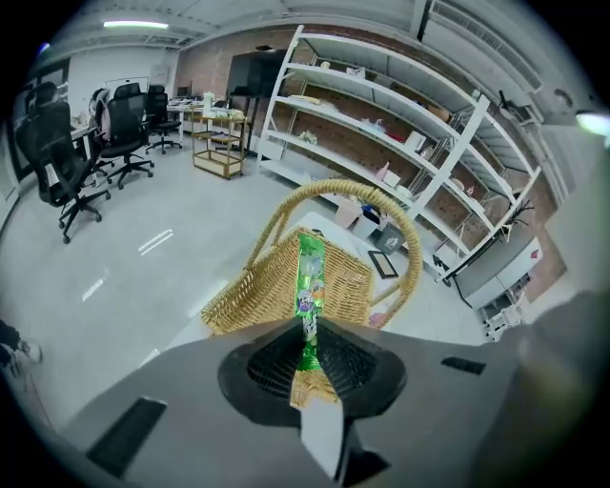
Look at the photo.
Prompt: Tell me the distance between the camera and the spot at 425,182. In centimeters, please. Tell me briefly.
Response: That's 151 cm.

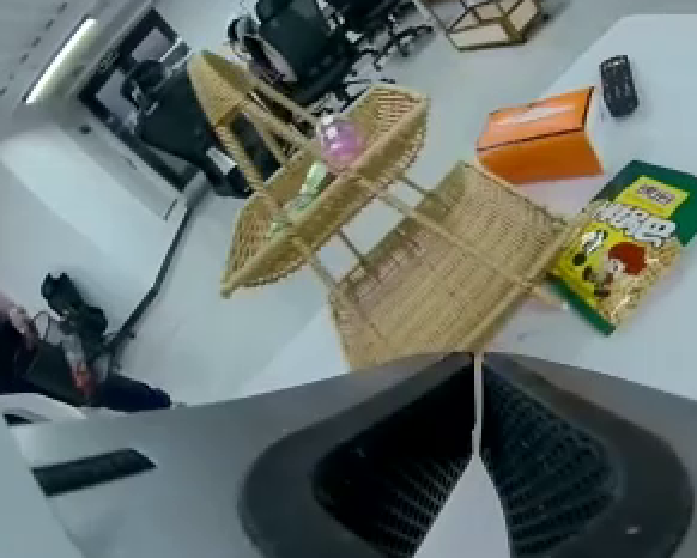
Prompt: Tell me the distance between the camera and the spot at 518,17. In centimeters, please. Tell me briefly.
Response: That's 142 cm.

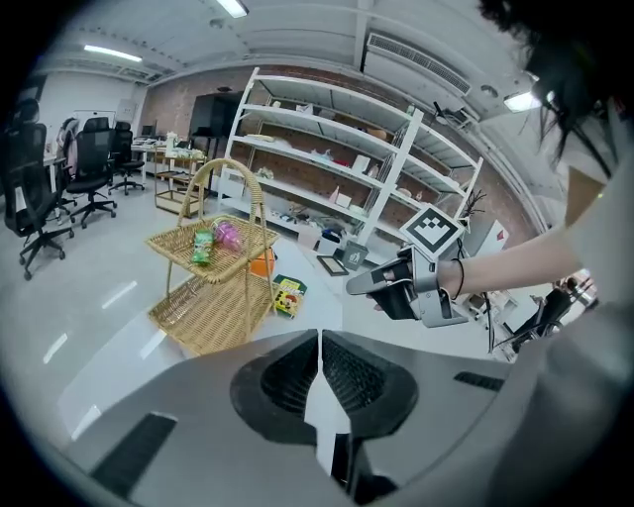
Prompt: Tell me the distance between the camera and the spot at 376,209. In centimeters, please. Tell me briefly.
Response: That's 157 cm.

